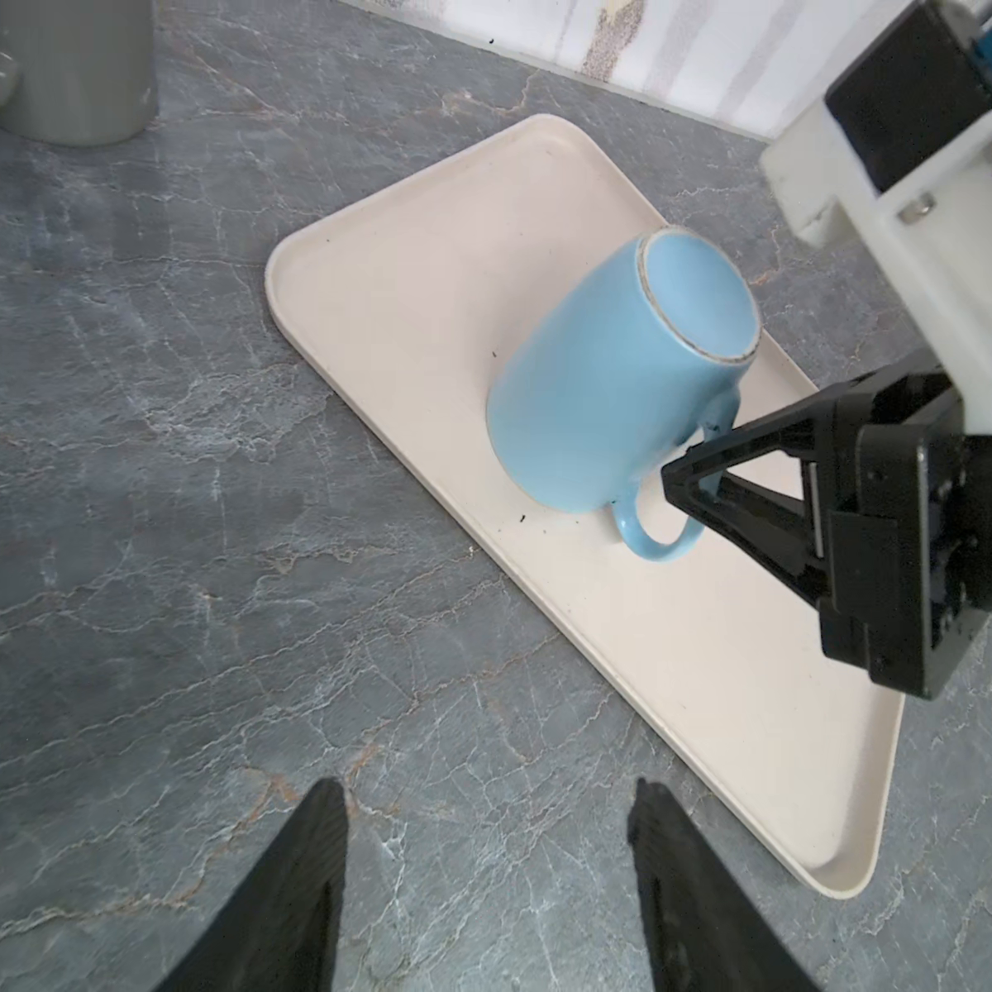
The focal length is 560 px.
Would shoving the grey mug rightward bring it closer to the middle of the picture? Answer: yes
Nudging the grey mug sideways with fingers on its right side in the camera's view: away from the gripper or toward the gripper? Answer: away from the gripper
